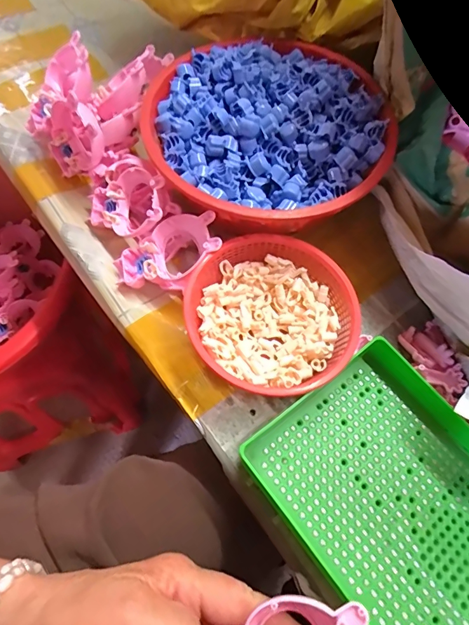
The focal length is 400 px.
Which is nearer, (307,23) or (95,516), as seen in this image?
(95,516)

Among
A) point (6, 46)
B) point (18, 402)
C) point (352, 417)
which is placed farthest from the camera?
point (18, 402)

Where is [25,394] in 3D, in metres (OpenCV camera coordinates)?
(-0.346, 0.135, 0.663)

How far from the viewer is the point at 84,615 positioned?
7.41 inches

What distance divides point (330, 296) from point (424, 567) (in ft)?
0.68

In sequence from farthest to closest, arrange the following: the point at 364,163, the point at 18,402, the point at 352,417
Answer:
the point at 18,402, the point at 364,163, the point at 352,417

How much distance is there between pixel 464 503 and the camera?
0.29 meters

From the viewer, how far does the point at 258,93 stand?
1.215 feet

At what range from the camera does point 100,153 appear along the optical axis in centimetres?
37.7

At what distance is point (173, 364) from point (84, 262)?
0.438ft

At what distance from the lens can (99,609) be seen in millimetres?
189

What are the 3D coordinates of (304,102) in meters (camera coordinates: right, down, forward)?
(0.063, -0.187, 0.357)

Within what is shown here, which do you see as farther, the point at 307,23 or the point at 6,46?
the point at 6,46

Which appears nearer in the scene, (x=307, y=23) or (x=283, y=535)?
(x=283, y=535)

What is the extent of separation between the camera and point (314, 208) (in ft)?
1.04

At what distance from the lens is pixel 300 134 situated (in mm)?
361

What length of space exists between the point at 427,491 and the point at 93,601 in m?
0.23

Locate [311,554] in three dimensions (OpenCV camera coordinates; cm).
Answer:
(5.3, 16.7, 27.7)

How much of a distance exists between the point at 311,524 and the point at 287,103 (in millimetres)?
350

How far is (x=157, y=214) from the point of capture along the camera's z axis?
1.112 feet

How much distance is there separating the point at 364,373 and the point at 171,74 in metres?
0.33

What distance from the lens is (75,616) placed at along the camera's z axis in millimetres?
189

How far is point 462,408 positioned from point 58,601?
0.26 m
